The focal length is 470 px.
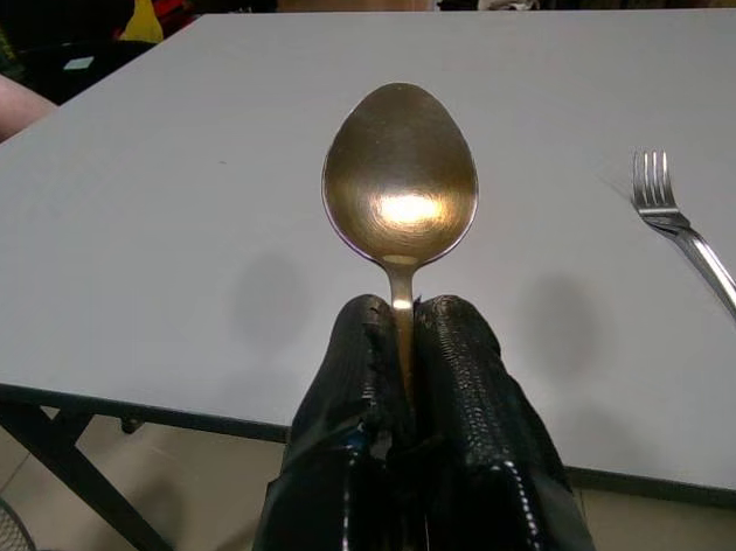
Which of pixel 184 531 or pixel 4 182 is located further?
pixel 184 531

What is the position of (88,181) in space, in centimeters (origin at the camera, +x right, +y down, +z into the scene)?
(-21.6, -7.3, 36.7)

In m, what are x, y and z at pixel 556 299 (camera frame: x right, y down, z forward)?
(0.097, 0.012, 0.244)

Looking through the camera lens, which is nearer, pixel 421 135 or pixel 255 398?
pixel 421 135

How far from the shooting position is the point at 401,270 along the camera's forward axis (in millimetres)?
118

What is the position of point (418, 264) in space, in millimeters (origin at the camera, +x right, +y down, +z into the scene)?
(13, -3, 119)

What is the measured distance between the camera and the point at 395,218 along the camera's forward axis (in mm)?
120

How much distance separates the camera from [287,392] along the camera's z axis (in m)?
0.218

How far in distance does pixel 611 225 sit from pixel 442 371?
9.81 inches

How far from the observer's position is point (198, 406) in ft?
0.710

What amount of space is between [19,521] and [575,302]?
0.959 m

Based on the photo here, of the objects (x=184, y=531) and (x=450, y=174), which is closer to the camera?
(x=450, y=174)

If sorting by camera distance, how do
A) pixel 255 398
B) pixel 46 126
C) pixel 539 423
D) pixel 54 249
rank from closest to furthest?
pixel 539 423 → pixel 255 398 → pixel 54 249 → pixel 46 126

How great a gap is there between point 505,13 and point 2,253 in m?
0.618

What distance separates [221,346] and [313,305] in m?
0.051

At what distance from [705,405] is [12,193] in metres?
0.456

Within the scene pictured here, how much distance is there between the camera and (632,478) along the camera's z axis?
18.3 cm

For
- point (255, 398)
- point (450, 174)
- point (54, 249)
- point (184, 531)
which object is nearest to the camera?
point (450, 174)

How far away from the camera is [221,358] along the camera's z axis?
0.234 metres

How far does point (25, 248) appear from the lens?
0.310 meters

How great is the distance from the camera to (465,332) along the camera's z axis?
0.267 ft

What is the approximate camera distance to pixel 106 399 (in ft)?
0.736

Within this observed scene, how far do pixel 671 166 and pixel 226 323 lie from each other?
30.3 cm
